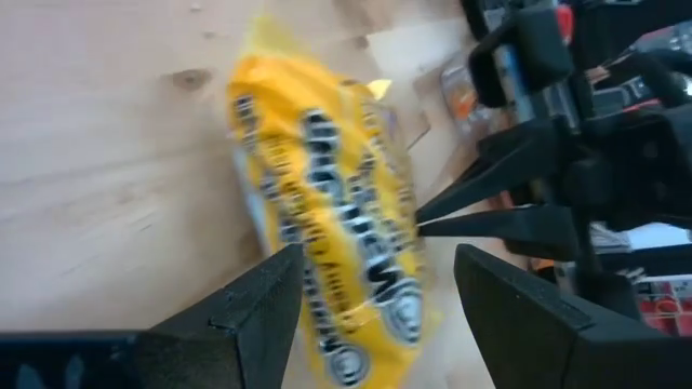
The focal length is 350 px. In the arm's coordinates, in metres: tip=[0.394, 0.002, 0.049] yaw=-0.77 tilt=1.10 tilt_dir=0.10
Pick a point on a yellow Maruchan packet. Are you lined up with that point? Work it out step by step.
Yellow Maruchan packet: at (340, 203)
Where the gripper would land if it went straight down: (347, 264)
Offset right in the image ≈ -0.005 m
Offset up in the image ≈ 0.021 m
Image right, in the arm's axes = (cos(yaw), sin(yaw)) = (cos(-0.77), sin(-0.77)) = (0.718, -0.696)
Image up, in the arm's axes = (-sin(yaw), cos(yaw)) = (0.696, 0.718)
Move = offset right * image right + offset up * image up = -0.005 * (0.718, -0.696) + 0.021 * (0.696, 0.718) = (0.011, 0.019) m
New position = tip + move = (0.394, 0.002) + (0.011, 0.019) = (0.405, 0.021) m
Distance to move = sqrt(0.011^2 + 0.019^2) = 0.022 m
Lined up (within 0.02 m)? 0.022 >= 0.02, so no
